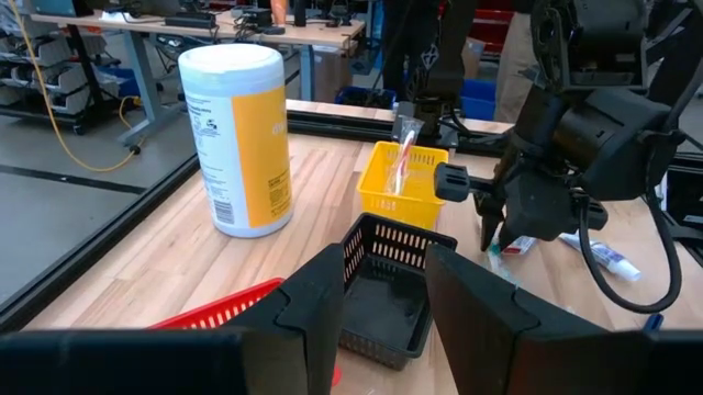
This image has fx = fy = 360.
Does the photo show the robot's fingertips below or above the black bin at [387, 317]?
Above.
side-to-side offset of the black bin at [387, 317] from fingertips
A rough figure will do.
Right by 23 mm.
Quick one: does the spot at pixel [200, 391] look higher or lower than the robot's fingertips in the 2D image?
Lower.
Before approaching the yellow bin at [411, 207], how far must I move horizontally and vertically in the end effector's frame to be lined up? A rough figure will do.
Right by 61 mm / down by 108 mm.
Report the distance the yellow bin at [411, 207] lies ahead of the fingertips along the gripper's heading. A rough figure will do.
328 mm.
